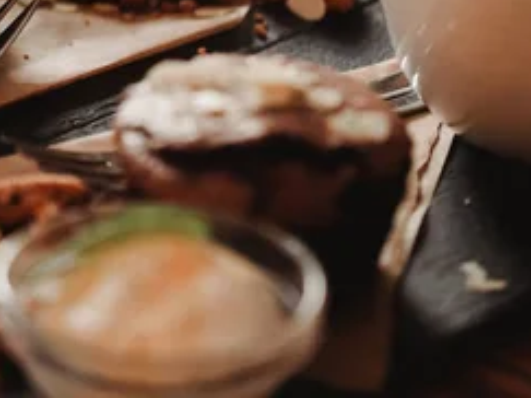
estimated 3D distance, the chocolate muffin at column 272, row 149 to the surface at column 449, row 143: 8.7 cm
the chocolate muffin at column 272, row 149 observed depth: 55.2 cm
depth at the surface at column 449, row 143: 62.5 cm
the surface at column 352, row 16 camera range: 70.1 cm
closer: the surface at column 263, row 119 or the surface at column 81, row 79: the surface at column 263, row 119
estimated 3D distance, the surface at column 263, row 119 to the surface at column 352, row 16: 14.9 cm
